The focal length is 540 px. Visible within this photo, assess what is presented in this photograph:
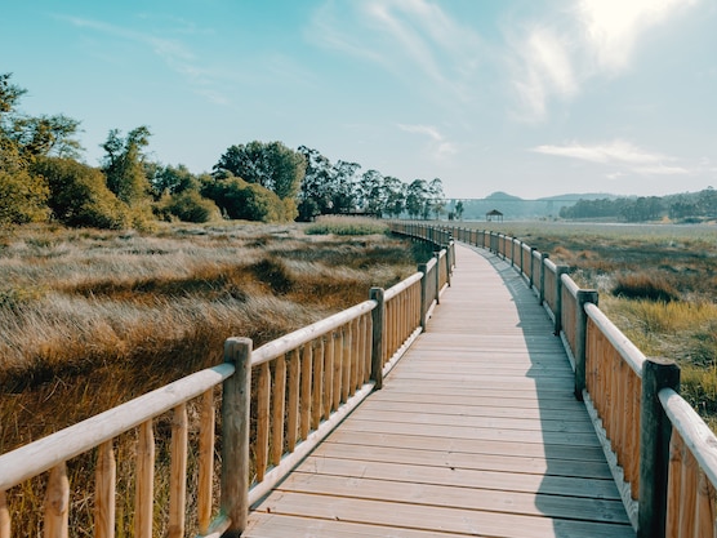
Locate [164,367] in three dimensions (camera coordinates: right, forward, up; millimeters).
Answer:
(-2460, 6961, -1244)

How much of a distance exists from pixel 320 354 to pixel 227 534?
1.62m

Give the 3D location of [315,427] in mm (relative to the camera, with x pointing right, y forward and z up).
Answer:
(-357, 4528, -1317)

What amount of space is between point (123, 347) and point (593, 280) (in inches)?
557

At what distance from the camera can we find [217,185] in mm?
77324

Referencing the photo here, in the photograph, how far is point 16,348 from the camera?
277 inches

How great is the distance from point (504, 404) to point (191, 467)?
307 cm

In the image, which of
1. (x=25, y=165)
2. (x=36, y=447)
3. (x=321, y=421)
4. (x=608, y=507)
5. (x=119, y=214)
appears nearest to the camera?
(x=36, y=447)

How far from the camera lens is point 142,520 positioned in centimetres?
242

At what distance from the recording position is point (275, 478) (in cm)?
370

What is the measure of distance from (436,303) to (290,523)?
29.6ft

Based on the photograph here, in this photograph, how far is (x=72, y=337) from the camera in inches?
302

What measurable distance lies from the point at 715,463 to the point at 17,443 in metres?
4.90

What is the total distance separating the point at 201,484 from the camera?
9.38ft

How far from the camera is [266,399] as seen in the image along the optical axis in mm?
3513

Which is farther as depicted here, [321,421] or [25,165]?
[25,165]

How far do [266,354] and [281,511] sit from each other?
981 mm

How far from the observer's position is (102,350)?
7341mm

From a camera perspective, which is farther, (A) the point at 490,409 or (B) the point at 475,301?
(B) the point at 475,301

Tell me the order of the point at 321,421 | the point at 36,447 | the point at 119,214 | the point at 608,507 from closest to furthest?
the point at 36,447 < the point at 608,507 < the point at 321,421 < the point at 119,214

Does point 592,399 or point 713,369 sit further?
point 713,369

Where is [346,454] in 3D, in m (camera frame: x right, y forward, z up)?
(-0.10, 4.29, -1.46)

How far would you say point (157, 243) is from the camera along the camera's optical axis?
26260 millimetres
